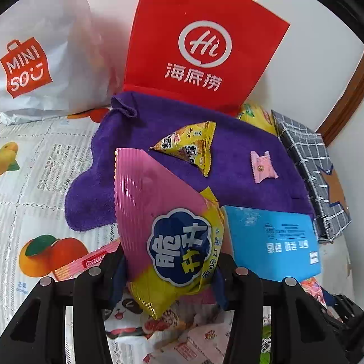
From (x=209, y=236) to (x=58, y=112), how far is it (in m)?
0.295

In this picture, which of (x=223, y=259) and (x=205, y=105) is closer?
(x=223, y=259)

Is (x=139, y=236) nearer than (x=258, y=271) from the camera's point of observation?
Yes

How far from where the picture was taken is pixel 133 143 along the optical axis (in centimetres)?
23.0

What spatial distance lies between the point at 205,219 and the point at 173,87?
0.257 m

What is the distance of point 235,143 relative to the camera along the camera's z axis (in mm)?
315

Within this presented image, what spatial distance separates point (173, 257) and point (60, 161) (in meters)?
0.196

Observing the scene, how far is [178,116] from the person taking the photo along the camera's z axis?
293 millimetres

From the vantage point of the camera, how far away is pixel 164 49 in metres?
0.206

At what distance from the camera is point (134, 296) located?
8.5cm

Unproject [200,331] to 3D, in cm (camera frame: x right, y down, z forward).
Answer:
(1.9, 12.9, 10.7)

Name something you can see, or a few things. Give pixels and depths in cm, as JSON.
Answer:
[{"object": "pink-and-yellow snack bag", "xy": [168, 232], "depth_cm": 8.1}, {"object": "purple towel", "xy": [226, 174], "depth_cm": 25.8}]

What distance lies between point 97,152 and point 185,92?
0.625 feet

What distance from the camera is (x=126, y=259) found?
0.087 meters

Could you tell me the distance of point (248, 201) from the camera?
0.789 ft

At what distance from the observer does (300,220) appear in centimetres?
17.2

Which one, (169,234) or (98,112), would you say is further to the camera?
(98,112)

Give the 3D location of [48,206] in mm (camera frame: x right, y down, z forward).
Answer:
(-145, 25, 144)
